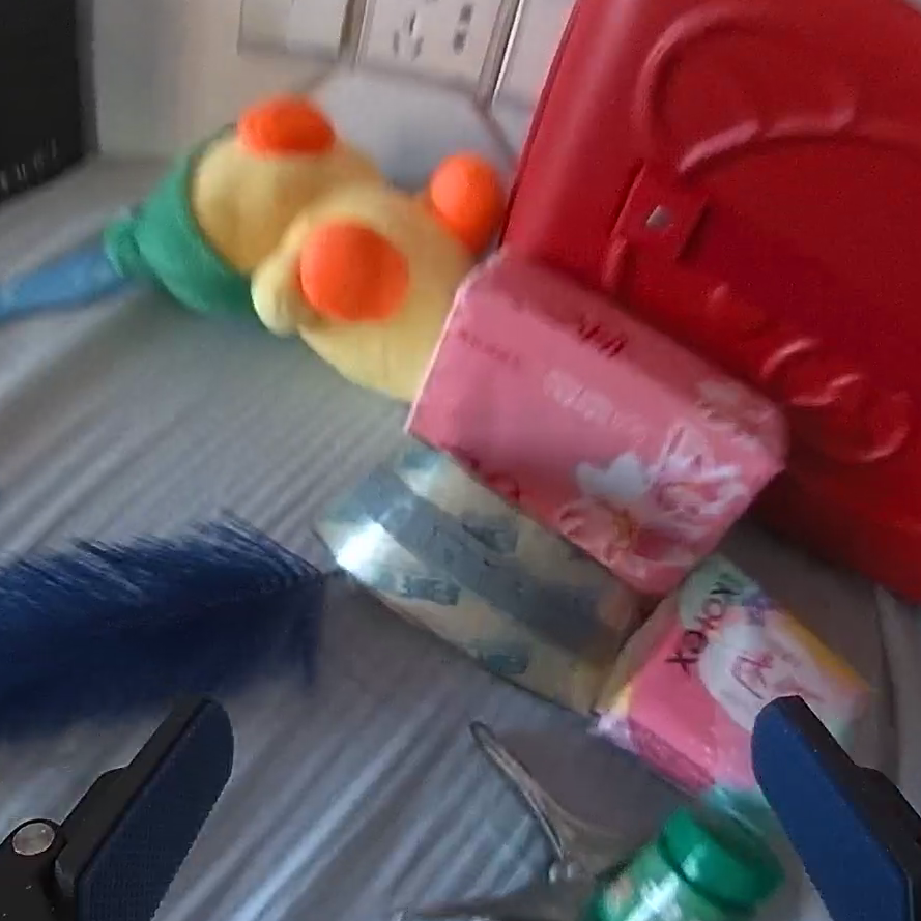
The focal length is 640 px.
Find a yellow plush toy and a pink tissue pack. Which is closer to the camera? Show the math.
Yellow plush toy: at (284, 221), depth ≈ 23.2 cm
Pink tissue pack: at (566, 403), depth ≈ 19.4 cm
Comparison: 19.4 < 23.2
Closer: pink tissue pack
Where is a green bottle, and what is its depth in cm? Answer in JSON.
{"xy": [703, 875], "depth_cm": 14.4}
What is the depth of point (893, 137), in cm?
13.8
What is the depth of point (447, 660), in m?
0.22
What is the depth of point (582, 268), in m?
0.21
